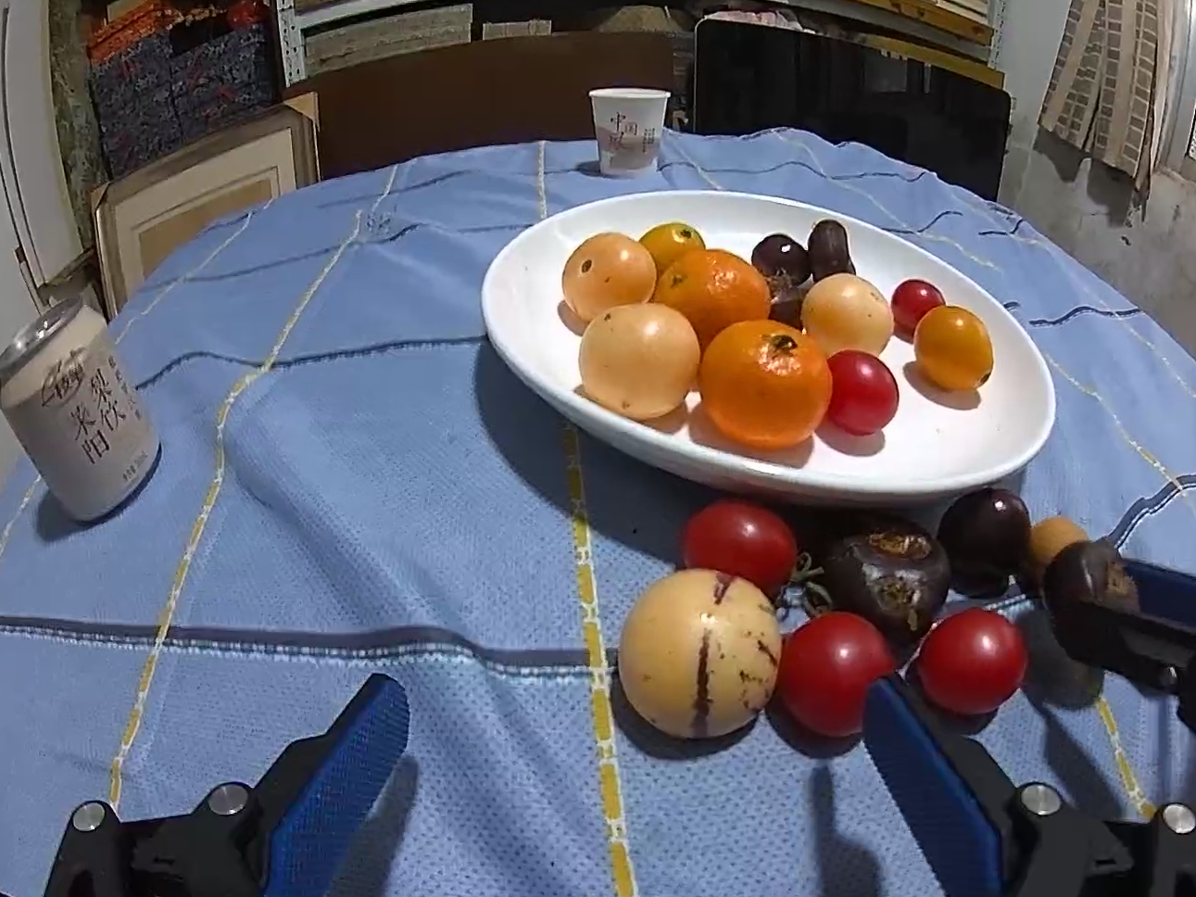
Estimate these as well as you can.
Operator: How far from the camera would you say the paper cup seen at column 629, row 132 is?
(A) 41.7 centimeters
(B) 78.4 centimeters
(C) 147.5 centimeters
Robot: (A)
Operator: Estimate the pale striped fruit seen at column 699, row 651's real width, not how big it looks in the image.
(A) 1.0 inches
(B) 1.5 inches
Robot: (B)
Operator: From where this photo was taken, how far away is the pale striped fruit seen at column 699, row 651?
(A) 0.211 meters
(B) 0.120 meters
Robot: (B)
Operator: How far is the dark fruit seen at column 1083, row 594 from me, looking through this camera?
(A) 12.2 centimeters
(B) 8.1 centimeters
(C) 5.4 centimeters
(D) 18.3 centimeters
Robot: (A)
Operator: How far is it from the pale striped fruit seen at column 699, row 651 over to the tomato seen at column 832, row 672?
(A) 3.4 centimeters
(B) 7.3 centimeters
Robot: (A)
